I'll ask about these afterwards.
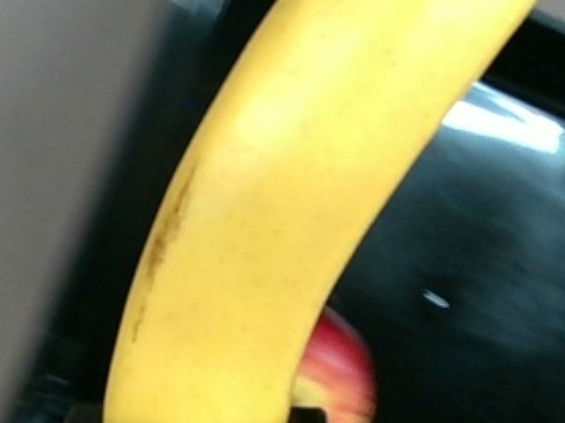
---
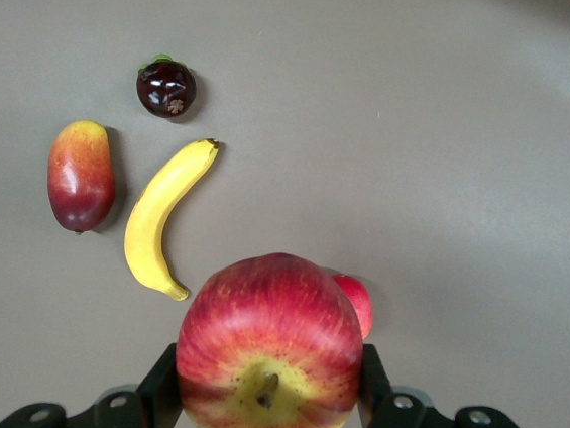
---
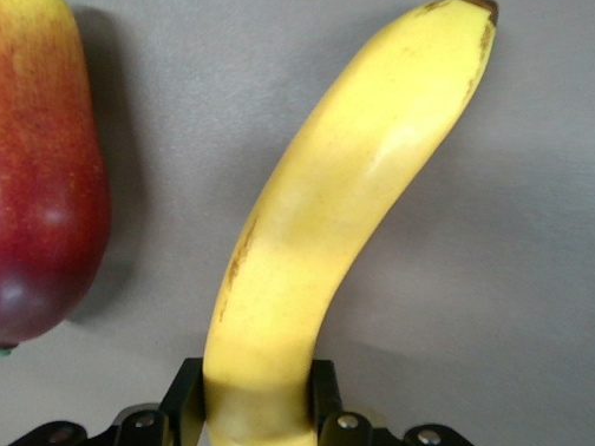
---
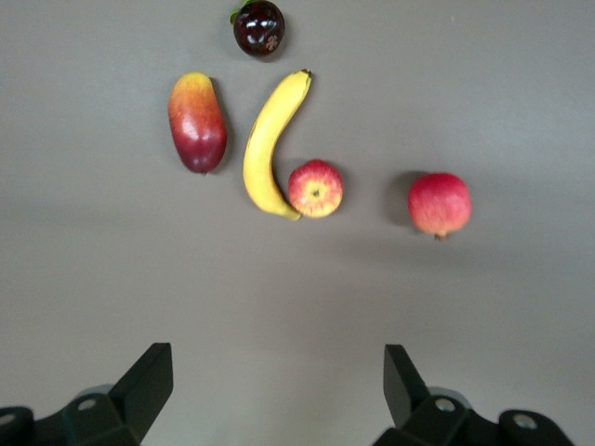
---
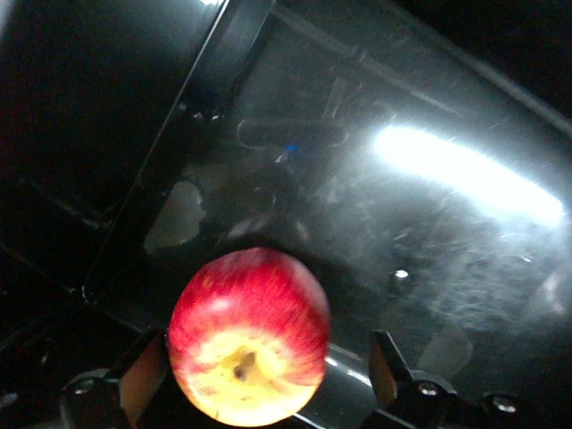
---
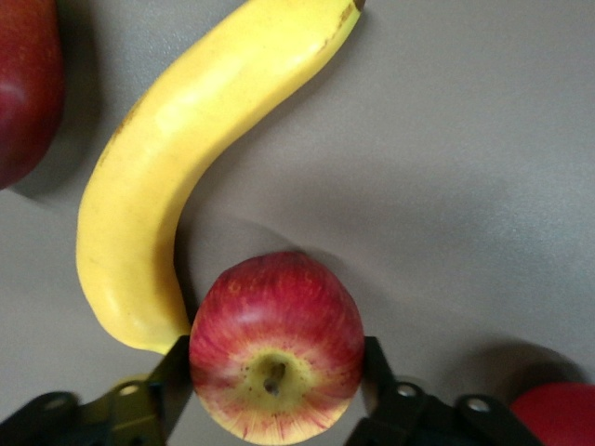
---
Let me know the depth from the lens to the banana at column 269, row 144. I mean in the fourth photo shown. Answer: Somewhere near 45.0 cm.
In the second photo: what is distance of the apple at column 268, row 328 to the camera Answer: About 12.9 cm.
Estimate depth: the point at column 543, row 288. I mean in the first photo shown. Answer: The camera is 38.6 cm from the point at column 543, row 288.
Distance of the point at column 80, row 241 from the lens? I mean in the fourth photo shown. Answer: 53.3 cm or so.
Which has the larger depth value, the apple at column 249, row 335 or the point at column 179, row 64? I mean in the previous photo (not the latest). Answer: I'd go with the point at column 179, row 64.
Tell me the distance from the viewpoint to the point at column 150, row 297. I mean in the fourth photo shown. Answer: It's 55.2 cm away.
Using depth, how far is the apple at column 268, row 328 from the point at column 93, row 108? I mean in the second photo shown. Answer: About 42.7 cm.
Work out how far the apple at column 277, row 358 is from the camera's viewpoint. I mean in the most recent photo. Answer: The camera is 13.1 cm from the apple at column 277, row 358.
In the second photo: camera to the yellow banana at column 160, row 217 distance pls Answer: Depth: 43.6 cm.
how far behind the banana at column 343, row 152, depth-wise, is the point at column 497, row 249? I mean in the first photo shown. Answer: I'd say 25.6 cm.
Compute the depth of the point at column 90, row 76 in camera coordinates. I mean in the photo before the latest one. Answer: I'd estimate 11.2 cm.
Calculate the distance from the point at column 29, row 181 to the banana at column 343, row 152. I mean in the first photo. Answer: About 26.8 cm apart.
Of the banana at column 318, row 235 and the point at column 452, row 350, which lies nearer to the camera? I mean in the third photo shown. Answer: The banana at column 318, row 235 is closer to the camera.
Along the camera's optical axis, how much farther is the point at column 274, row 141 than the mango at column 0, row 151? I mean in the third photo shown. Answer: That's about 4.1 cm.
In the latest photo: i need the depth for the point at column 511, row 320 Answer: Close to 18.4 cm.
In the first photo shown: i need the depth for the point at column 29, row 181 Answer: It's roughly 36.1 cm from the lens.
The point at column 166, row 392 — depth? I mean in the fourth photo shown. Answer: Roughly 14.7 cm.
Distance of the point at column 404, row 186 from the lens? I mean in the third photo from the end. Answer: 49.4 cm or so.
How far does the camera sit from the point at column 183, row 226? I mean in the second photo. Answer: The camera is 47.0 cm from the point at column 183, row 226.
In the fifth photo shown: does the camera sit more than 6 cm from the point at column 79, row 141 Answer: yes
